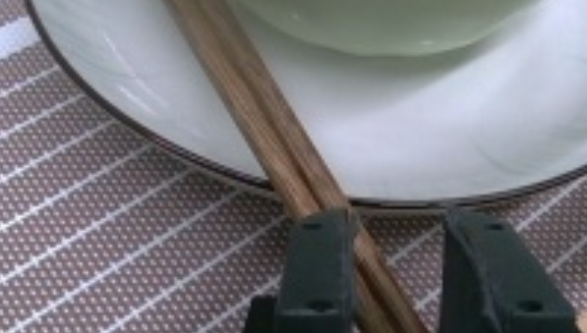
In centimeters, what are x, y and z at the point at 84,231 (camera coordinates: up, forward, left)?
(-1.6, 15.7, 5.0)

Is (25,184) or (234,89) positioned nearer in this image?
(234,89)

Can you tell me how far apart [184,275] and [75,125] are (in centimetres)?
5.4

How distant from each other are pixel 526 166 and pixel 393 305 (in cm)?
6.3

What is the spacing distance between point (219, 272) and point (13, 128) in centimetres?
7.0

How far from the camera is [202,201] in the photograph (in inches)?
6.36

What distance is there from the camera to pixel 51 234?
0.157 metres

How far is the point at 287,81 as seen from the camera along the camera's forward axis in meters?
0.175

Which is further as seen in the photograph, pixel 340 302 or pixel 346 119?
pixel 346 119

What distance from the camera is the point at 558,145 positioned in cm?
15.1

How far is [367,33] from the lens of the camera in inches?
5.81

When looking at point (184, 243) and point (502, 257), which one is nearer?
point (502, 257)

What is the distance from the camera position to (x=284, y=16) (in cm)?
15.0

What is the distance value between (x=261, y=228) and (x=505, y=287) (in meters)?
0.086

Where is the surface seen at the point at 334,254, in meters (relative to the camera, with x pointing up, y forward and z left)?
(-0.012, 0.088, -0.006)

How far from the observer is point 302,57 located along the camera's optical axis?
179mm

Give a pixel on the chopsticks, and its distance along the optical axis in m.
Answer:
(278, 134), 0.124 m

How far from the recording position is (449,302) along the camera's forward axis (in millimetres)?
95
